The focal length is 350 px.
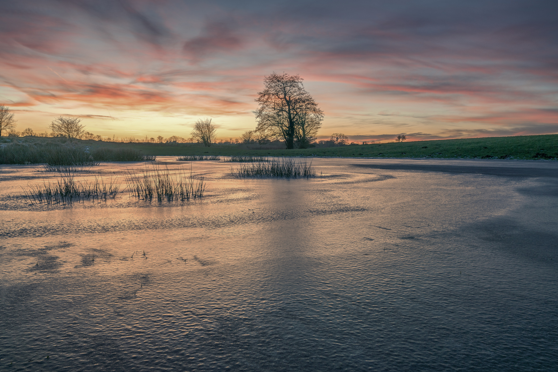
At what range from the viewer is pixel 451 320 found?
2264 millimetres

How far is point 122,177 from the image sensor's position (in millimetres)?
13320

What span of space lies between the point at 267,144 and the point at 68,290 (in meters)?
72.6

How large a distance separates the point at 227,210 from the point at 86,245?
9.06 ft

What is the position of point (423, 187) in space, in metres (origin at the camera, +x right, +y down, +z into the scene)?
(4.12, 0.06, 9.86)

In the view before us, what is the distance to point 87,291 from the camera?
9.11 ft

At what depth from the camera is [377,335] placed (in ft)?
6.82

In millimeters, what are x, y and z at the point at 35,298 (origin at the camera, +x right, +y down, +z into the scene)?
(-1866, 860, 2664)

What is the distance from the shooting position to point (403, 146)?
137 feet

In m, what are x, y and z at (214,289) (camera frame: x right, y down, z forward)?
(-0.52, 0.83, 2.79)

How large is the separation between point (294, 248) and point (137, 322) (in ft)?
6.84

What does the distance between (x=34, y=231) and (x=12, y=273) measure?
1970mm

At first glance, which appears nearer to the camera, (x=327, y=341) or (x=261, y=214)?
(x=327, y=341)

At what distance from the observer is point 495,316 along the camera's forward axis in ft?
7.60

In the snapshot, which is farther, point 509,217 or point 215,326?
point 509,217

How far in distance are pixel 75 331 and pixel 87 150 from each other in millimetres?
39772

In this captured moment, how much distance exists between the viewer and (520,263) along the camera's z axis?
3.42 metres

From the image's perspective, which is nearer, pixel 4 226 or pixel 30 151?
pixel 4 226

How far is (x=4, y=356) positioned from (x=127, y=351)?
66 cm

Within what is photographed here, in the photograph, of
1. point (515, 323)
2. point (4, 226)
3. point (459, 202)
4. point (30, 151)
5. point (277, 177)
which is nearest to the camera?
point (515, 323)

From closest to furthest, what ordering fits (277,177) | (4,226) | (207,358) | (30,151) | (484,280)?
(207,358)
(484,280)
(4,226)
(277,177)
(30,151)

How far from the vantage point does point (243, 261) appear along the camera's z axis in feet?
11.6

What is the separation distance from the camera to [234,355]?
6.23 ft
